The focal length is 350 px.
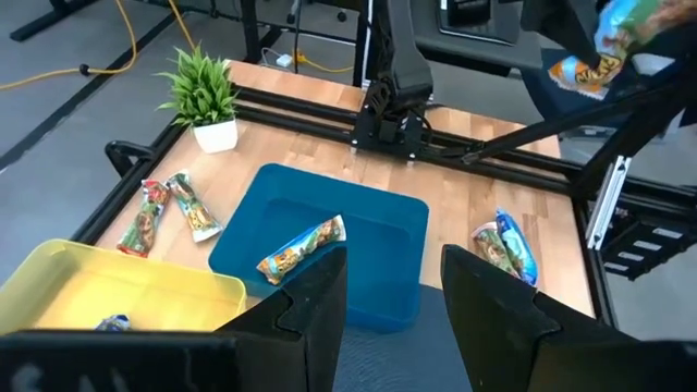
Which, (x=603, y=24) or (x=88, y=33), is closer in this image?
(x=603, y=24)

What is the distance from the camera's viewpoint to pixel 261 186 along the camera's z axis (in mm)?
532

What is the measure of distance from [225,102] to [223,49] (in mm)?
2180

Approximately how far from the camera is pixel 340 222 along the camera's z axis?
0.522 meters

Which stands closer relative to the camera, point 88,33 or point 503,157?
point 503,157

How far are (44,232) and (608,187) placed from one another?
1.892m

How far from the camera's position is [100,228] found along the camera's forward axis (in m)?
0.499

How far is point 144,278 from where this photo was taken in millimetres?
454

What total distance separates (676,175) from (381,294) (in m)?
2.232

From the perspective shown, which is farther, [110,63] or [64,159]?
[110,63]

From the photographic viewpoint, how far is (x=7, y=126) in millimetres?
1770

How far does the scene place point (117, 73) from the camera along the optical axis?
2.122 m

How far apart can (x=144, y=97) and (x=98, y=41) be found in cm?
74.2

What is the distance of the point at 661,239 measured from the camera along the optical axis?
649 mm

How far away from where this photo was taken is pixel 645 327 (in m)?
1.417

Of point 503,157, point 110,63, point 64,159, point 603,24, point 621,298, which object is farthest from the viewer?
point 110,63

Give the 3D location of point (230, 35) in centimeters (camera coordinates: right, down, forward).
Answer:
(-87.0, -118.2, 251.6)

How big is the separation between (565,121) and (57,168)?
203.9cm

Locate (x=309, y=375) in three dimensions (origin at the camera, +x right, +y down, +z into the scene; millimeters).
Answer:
(-7, 32, 63)

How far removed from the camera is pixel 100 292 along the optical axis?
44.9cm

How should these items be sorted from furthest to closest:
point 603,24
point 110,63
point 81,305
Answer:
1. point 110,63
2. point 81,305
3. point 603,24

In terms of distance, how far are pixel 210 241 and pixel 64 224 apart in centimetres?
137.3

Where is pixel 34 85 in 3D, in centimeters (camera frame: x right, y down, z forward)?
(-180.6, -65.1, 198.5)
